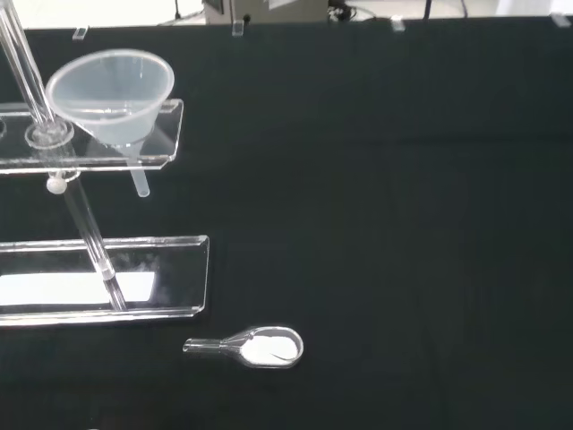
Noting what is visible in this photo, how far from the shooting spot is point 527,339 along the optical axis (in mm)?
504

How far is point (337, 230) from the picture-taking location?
0.599 metres

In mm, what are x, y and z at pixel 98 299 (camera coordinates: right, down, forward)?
(-185, 81, 533)

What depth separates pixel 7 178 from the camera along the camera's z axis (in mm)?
660

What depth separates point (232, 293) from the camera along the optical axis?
1.768 feet

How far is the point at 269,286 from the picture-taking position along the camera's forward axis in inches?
21.46

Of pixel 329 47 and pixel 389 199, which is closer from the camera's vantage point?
pixel 389 199

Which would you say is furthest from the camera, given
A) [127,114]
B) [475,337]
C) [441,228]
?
[441,228]

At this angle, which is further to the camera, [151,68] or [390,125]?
[390,125]

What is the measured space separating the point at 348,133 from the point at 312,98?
9.1 centimetres

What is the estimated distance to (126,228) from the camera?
60.0 cm

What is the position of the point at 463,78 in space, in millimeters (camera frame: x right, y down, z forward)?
(258, -204, 817)

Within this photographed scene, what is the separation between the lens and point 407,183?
65.4 cm

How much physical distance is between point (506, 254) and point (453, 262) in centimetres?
5.8

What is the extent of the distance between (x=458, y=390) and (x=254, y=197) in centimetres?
30.1

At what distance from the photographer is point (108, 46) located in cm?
88.0

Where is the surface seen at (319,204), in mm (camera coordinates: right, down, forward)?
(35, -13, 628)

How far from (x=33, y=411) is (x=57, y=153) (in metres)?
0.218

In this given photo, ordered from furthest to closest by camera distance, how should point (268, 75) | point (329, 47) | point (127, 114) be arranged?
point (329, 47)
point (268, 75)
point (127, 114)

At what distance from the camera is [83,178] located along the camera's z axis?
658 mm

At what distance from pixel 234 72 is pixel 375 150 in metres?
0.270

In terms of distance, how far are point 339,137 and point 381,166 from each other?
0.076 m

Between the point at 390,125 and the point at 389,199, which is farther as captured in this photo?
the point at 390,125
